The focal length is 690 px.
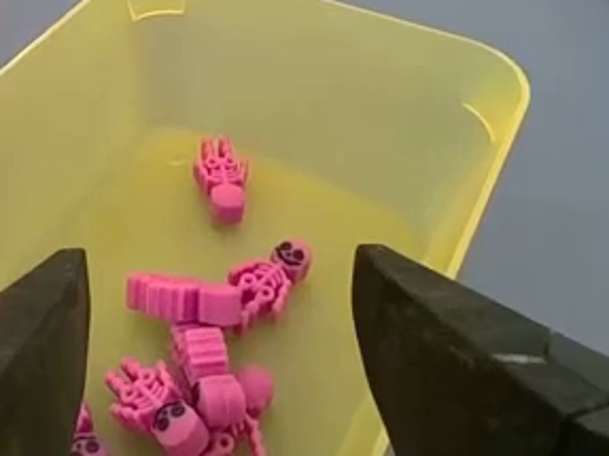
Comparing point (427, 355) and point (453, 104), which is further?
point (453, 104)

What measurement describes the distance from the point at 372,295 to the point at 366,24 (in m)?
0.125

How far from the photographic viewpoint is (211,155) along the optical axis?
0.790 ft

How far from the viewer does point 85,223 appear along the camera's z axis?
22.4 centimetres

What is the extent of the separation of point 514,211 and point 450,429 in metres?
0.179

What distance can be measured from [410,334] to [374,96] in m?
0.141

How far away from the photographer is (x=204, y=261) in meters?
0.221

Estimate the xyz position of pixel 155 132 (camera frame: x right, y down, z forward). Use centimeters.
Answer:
(-5.6, -3.6, 25.3)

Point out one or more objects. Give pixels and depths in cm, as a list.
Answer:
- tray (391,113): 22.4 cm

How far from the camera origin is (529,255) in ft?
0.795

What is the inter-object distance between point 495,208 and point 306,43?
0.288 ft

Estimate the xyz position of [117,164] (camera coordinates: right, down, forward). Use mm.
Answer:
(-67, -23, 241)

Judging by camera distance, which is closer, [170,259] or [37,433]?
[37,433]

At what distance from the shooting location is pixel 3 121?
0.587ft

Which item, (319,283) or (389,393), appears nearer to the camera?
(389,393)

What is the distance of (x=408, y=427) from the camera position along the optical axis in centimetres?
9.6

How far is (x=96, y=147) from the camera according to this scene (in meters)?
0.230

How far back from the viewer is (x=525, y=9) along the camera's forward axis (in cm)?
33.5
